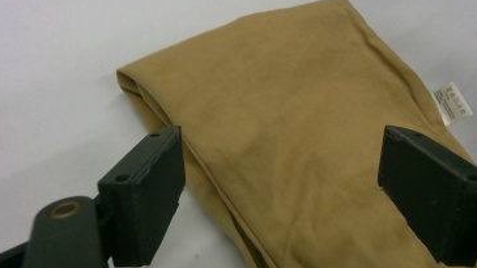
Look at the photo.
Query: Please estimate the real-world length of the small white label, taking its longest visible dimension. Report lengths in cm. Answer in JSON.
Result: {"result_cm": 2.4}
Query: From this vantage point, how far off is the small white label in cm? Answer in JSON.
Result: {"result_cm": 18.9}
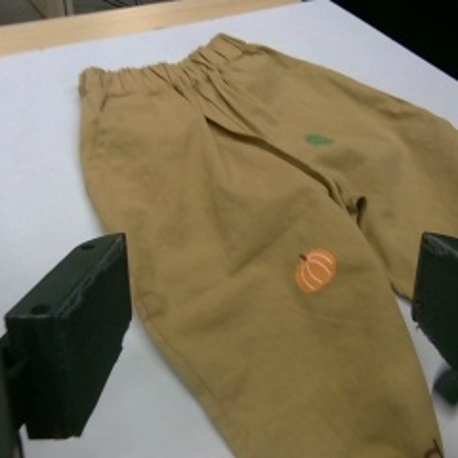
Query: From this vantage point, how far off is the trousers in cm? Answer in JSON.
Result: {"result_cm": 27.9}
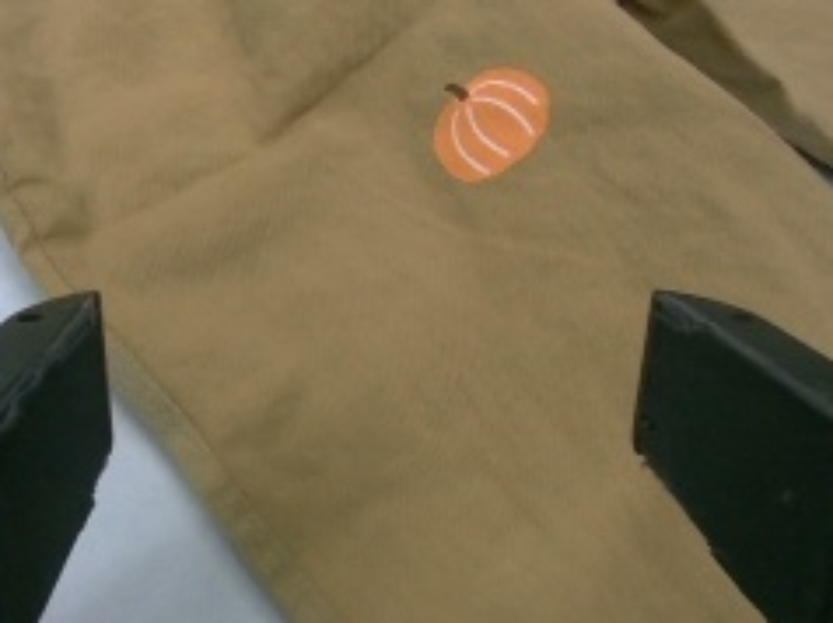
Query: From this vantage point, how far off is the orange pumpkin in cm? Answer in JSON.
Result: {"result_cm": 18.5}
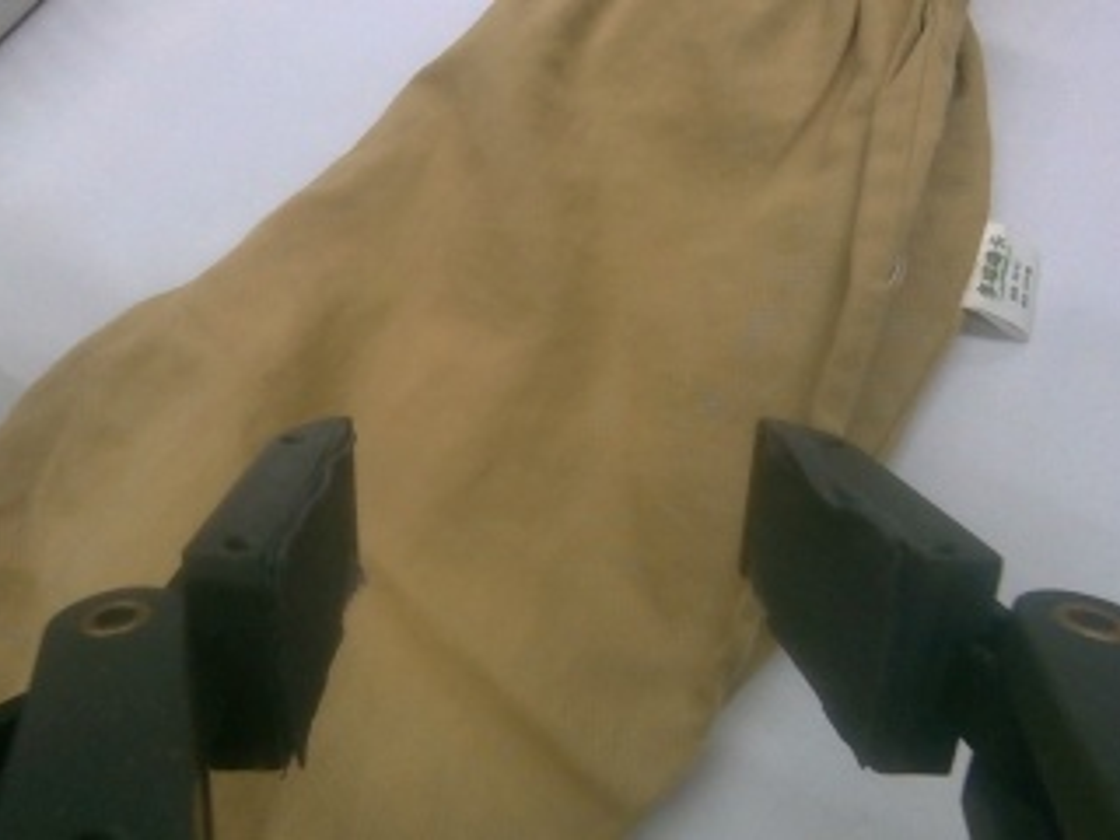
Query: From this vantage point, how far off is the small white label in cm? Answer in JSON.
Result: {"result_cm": 18.5}
